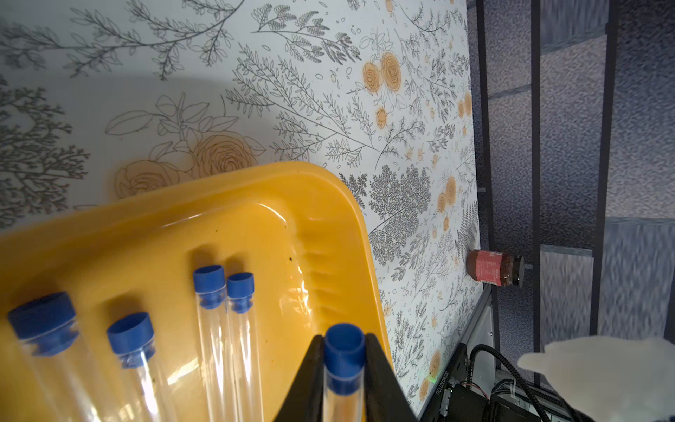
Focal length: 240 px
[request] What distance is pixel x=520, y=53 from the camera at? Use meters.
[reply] approx. 0.441 m
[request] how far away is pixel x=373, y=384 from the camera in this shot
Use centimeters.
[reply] approx. 7.0 cm
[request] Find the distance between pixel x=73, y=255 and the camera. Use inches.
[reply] approx. 4.0 in
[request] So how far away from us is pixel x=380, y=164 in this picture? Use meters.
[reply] approx. 0.264 m
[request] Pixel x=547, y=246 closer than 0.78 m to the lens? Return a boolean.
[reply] true
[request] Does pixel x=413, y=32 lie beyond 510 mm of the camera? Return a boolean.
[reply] false
